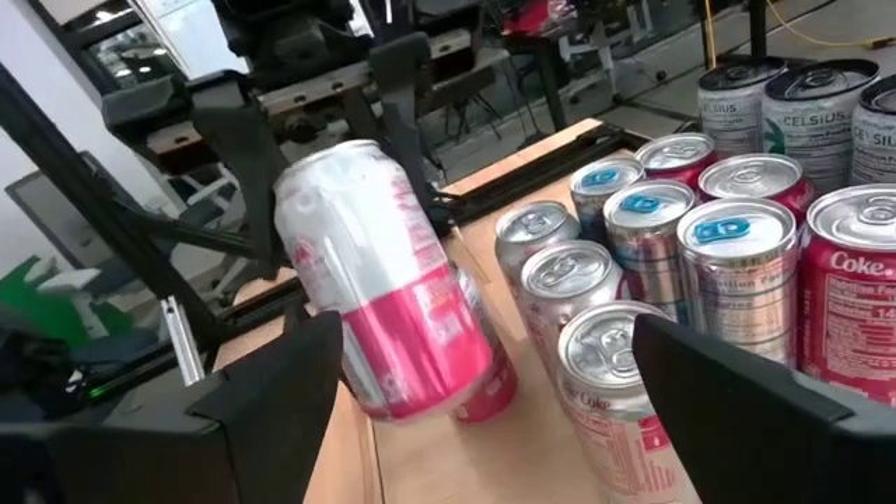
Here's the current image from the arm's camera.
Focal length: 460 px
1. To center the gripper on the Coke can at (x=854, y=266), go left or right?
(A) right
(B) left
A
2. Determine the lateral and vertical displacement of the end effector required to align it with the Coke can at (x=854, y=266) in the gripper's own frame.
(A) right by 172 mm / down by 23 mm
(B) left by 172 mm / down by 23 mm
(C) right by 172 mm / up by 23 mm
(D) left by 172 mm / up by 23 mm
A
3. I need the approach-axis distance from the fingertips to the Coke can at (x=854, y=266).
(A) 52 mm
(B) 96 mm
B
